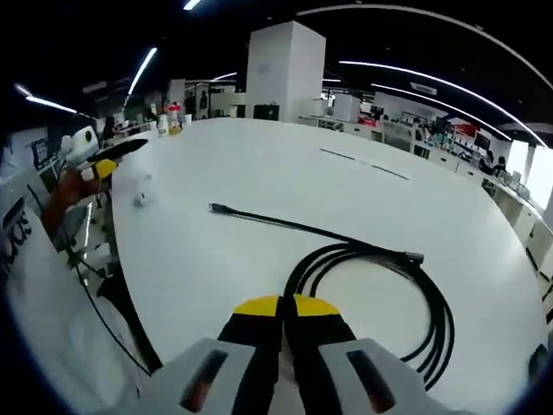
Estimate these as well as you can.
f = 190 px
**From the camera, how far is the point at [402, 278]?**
Close to 0.153m.

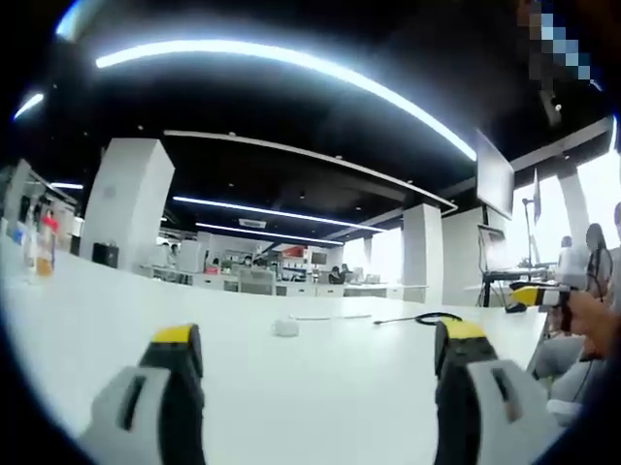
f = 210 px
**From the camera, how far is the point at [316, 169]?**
Close to 3.651m.

